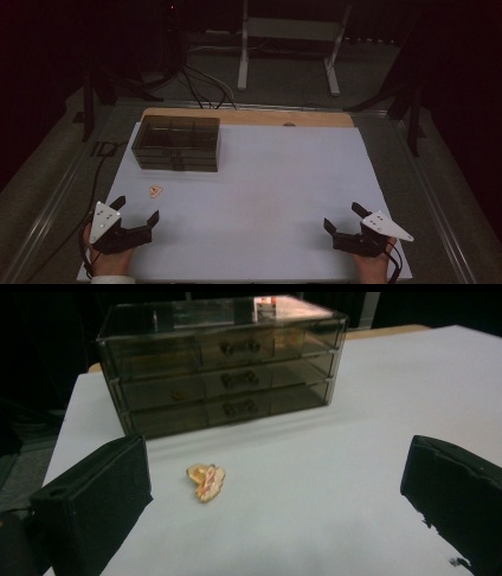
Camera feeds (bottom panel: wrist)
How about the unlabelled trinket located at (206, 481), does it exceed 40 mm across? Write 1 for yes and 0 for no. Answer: 0
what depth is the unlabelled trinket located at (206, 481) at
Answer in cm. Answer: 21.2 cm from the camera.
